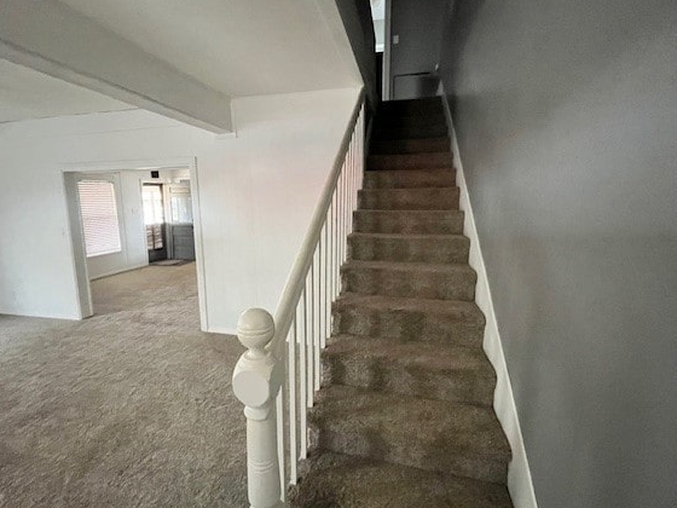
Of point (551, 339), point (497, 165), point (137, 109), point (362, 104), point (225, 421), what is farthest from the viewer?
point (137, 109)

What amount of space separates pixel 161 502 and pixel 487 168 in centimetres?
230

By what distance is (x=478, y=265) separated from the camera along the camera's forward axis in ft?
6.31

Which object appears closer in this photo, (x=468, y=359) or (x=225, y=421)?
(x=468, y=359)

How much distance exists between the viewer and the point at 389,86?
4.91 metres

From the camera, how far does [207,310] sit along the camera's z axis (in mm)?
3399

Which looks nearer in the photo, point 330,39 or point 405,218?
point 330,39

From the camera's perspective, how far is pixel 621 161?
2.34 feet

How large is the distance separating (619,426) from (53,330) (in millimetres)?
4684

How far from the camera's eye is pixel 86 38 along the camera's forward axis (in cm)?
151

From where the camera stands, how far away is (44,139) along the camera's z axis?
347cm

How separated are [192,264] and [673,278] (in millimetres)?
7365

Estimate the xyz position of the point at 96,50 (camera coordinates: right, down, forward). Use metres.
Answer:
(-1.25, -1.05, 1.57)

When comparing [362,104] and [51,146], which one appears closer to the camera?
[362,104]

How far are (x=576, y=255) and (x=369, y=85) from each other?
2.76 m

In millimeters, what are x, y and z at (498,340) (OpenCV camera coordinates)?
(734, 396, 1543)

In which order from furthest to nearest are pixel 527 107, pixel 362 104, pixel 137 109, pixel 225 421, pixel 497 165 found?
pixel 137 109 > pixel 362 104 > pixel 225 421 > pixel 497 165 > pixel 527 107

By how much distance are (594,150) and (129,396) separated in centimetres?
289

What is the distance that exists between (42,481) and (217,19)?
97.9 inches

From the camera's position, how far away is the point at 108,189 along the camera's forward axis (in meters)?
5.90

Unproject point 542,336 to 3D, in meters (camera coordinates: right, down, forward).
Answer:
(0.67, 0.27, 1.12)

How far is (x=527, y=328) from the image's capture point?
124 cm

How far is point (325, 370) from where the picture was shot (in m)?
1.68
